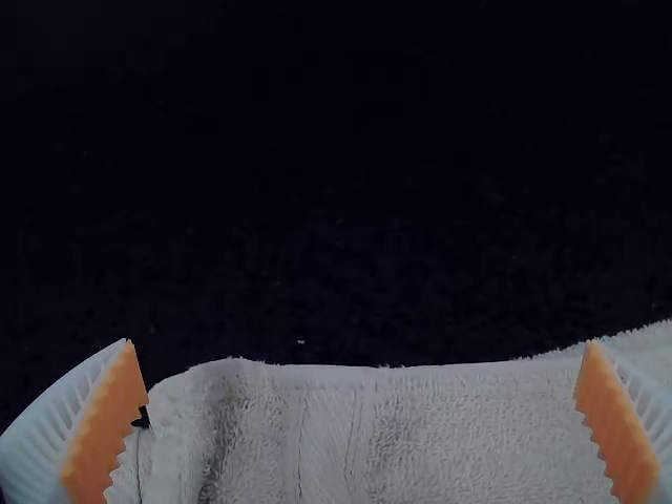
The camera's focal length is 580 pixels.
depth reading for the spot at pixel column 524, row 305: 207 millimetres.
depth to the spot at pixel column 565, row 392: 175 millimetres.
real distance the spot at pixel column 83, row 193 to the spot at pixel column 565, row 392: 223 millimetres.
depth diff the spot at pixel column 634, row 46 - the spot at pixel column 83, row 193: 59 millimetres.
the spot at pixel column 466, row 249 z distance from camera: 221 millimetres.
